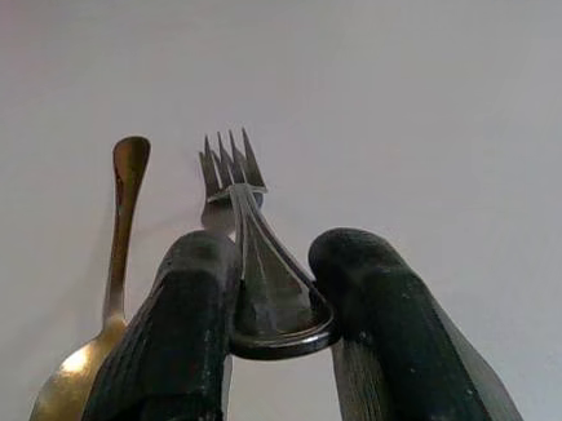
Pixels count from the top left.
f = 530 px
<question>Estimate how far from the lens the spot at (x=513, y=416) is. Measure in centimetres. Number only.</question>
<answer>6.3</answer>
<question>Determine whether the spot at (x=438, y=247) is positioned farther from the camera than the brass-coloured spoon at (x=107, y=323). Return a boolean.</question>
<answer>True</answer>
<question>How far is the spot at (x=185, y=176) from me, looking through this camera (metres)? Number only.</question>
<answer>0.224</answer>
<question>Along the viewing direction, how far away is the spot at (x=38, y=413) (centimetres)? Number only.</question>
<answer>13.5</answer>
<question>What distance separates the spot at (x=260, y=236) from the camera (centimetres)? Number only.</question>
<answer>11.7</answer>
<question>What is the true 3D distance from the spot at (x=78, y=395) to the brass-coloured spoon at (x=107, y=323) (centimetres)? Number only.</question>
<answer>2.7</answer>
